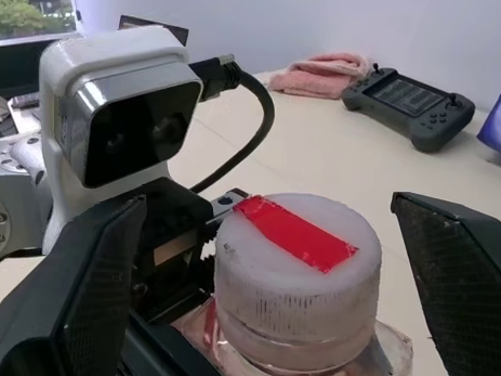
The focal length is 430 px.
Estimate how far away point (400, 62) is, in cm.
73.5
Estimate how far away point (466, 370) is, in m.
0.07
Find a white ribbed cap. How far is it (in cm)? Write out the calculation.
Position in the image: (291, 316)
Opposite edges: (215, 283), (378, 283)
Span in the image = 378 - 215 = 163 px
Actual span ≈ 3.7 cm
Depth = focal length * actual span / span in the image = 430 * 3.7 / 163 = 9.8 cm
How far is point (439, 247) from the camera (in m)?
0.08
